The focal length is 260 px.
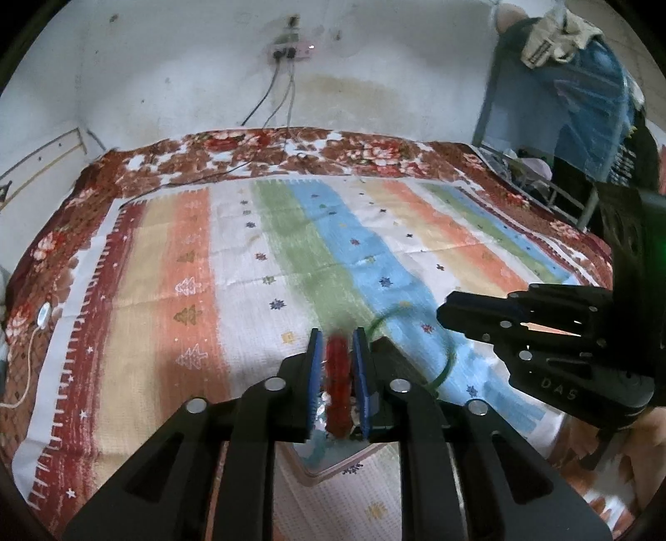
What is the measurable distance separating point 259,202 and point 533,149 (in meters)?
2.073

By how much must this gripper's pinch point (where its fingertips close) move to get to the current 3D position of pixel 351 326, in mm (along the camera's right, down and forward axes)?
(20, 37, 223)

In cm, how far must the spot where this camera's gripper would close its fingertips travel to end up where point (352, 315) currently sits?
24.2

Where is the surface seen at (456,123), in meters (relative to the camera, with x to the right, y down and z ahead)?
(0.716, -0.907, 1.212)

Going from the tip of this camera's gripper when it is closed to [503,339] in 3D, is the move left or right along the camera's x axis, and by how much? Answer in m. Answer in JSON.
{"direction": "right", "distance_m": 0.088}

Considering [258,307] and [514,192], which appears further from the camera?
[514,192]

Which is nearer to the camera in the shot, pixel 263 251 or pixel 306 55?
pixel 263 251

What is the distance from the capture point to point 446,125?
1.205m

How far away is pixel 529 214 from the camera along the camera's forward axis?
2.888 ft

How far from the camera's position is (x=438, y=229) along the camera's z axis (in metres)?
0.631

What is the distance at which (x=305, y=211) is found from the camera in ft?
1.951

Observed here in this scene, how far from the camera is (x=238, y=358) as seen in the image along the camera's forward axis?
28.1 cm

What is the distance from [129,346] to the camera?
0.815 feet

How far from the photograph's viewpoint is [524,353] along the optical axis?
9.3 cm

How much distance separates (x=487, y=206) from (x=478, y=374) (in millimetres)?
875

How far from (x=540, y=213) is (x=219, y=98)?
151.1cm

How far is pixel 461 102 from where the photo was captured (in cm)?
112.0

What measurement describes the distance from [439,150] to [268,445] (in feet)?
4.662

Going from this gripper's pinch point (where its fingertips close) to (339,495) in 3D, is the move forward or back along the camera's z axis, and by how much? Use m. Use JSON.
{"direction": "forward", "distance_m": 0.047}

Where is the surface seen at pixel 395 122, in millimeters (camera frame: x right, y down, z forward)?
(298, -781, 1125)

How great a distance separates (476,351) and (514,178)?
1.465 meters

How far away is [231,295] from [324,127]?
997mm

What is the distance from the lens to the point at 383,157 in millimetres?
1003

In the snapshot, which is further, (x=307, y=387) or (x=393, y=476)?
(x=393, y=476)

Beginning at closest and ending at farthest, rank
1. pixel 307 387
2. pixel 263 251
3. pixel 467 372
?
pixel 307 387 < pixel 467 372 < pixel 263 251

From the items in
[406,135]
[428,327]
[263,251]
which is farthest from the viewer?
[406,135]

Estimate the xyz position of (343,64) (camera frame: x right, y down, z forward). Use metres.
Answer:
(0.027, -0.936, 0.854)
